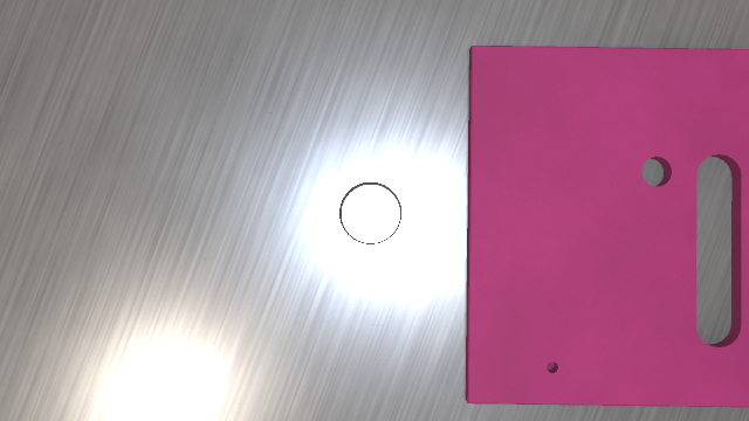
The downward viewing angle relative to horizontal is 89 deg.
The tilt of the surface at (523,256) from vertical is 90 deg.
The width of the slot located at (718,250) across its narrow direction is 0.02m.
